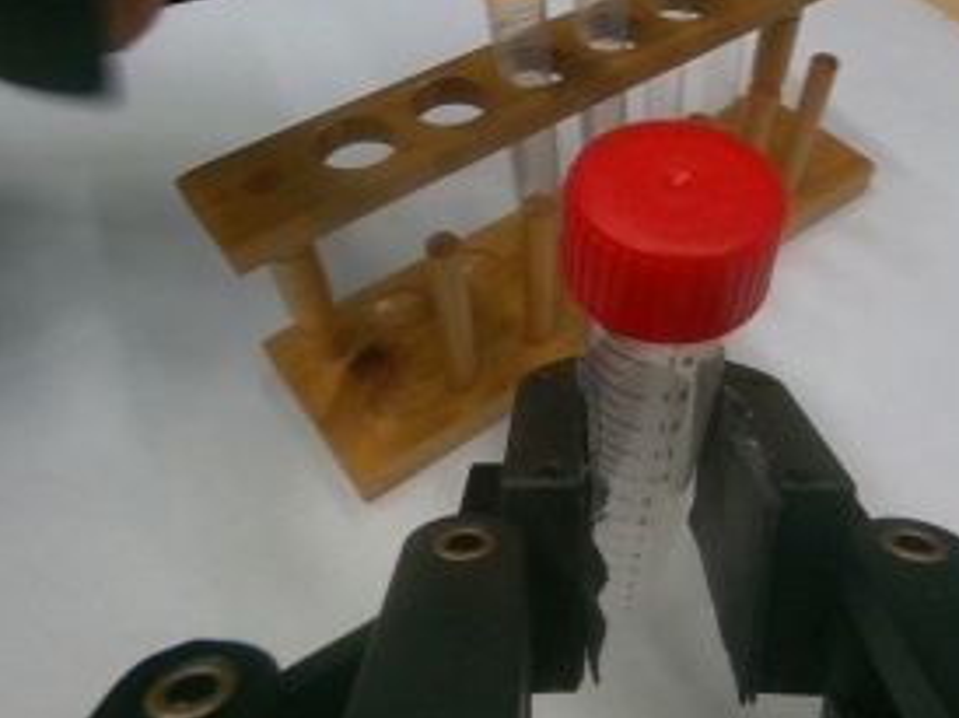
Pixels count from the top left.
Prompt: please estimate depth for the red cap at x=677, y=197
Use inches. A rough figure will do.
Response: About 2 in from the camera.

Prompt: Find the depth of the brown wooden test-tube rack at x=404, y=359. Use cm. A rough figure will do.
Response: 25 cm or so.

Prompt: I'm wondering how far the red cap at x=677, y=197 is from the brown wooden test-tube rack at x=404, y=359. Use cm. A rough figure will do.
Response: It comes to 20 cm.

